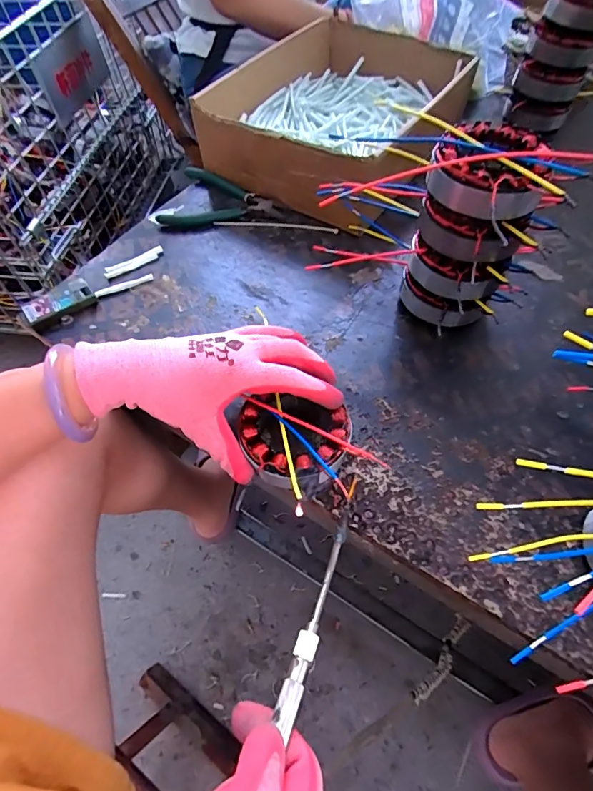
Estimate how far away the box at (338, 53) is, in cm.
55.0
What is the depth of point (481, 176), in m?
0.304
